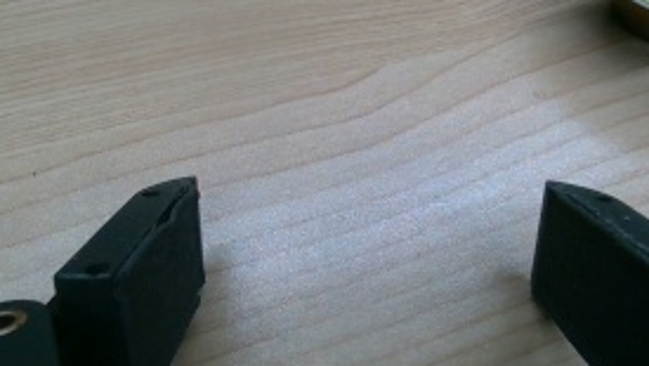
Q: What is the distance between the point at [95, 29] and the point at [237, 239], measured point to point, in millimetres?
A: My estimate is 77mm.
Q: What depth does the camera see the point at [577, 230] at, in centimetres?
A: Approximately 7.5cm.
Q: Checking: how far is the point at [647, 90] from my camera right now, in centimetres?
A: 13.3cm from the camera.
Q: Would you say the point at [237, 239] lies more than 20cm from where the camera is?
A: No
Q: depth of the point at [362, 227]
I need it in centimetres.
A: 11.3cm or so.
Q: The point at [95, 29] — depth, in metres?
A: That's 0.142m.
